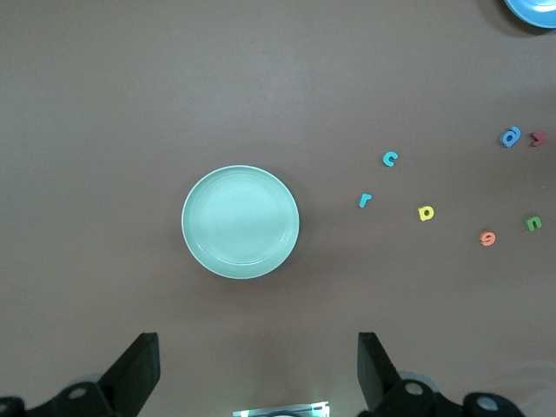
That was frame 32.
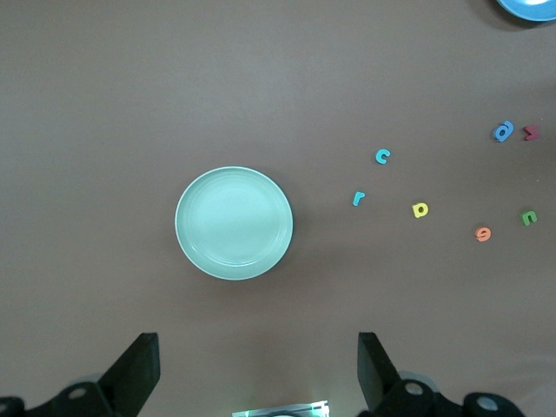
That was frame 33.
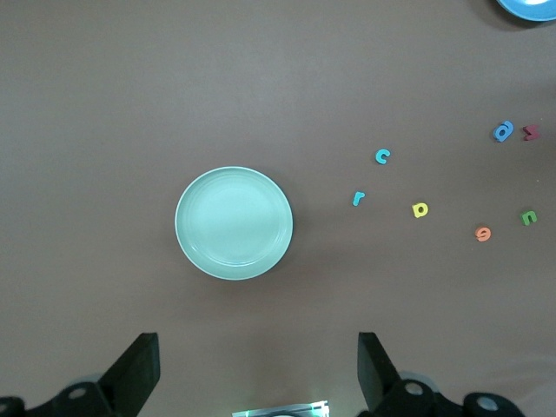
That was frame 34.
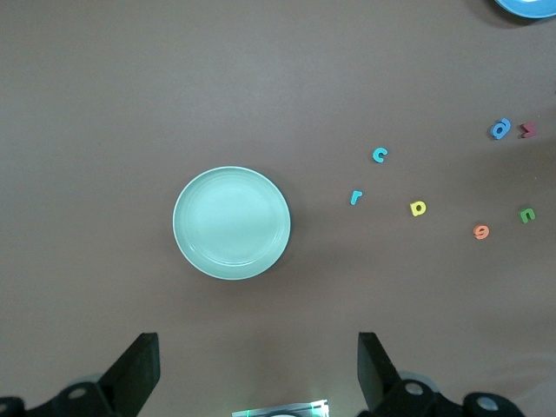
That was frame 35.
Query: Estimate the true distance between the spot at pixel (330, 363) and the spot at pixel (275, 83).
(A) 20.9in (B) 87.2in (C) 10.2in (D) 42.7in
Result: A
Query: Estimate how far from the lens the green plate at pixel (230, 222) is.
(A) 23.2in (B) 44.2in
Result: A
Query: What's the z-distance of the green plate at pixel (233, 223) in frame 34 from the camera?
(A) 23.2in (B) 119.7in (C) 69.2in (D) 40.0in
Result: A
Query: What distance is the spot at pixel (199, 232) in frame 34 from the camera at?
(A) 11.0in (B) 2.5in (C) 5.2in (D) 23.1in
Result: D
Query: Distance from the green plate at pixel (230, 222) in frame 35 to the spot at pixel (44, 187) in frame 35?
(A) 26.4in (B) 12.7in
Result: B
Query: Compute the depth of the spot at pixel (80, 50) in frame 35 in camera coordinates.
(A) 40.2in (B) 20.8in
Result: B
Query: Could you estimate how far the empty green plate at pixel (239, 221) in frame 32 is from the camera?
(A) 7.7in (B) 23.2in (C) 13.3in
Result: B
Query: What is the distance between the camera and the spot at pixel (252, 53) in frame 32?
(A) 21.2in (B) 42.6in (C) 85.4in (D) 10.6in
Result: A
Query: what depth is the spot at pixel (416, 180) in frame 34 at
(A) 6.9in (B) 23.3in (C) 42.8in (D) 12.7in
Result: B
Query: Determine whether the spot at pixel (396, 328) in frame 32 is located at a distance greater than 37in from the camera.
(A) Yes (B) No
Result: B
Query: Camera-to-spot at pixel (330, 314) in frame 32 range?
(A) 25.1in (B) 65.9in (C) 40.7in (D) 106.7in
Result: A
